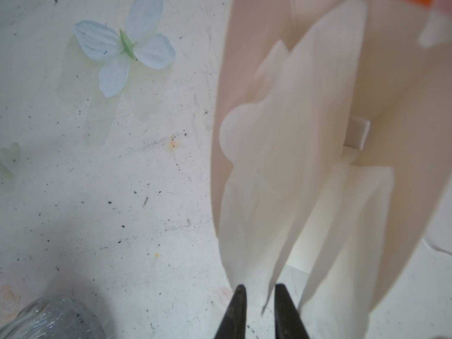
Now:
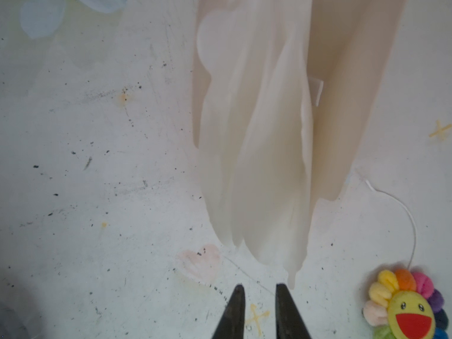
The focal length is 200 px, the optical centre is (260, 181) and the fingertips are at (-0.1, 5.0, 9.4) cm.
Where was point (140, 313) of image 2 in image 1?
[183, 335]
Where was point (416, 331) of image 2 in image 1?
out of view
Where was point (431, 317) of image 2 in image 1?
out of view
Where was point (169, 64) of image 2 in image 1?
[209, 112]
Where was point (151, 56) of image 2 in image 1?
[195, 104]
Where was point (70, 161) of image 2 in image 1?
[133, 199]
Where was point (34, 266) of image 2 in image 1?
[109, 282]
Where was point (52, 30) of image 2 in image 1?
[120, 88]
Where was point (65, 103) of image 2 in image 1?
[129, 150]
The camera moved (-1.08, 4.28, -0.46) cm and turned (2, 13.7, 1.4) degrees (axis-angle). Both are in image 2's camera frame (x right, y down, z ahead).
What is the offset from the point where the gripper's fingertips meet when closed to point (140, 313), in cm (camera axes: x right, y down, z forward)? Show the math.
In image 1: (183, 335)
Lens distortion: small
Corrected for the turn = (183, 335) rotated by (-2, -13.7, -1.4) degrees = (122, 371)
Parallax in y = 371 - 313 = 58 px
Pixels from centre = 371 - 181 = 190 px
Depth = (focal length * move down - pixels from centre * move ahead) / parallax = (200 * 4.28 - 190 * (-0.46)) / 58 = (856 - (-87.4)) / 58 = 943.4 / 58 = 16.3 cm
Right of the camera ~ -9.8 cm
Down from the camera ~ 10.0 cm
From the fingertips = (right, down, depth) - fingertips = (-9.8, 10.0, 16.3) - (-0.1, 5.0, 9.4) = (-9.7, 5.0, 6.9) cm
Between the fingers? no
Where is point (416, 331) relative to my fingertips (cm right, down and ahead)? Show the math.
In image 1: out of view, so can't triangulate
Depth by eye ~ 16.0 cm
Right of the camera ~ 12.6 cm
Down from the camera ~ 11.3 cm
From the fingertips = (right, down, depth) - fingertips = (12.6, 11.3, 16.0) - (-0.1, 5.0, 9.4) = (12.7, 6.3, 6.6) cm
Between the fingers? no
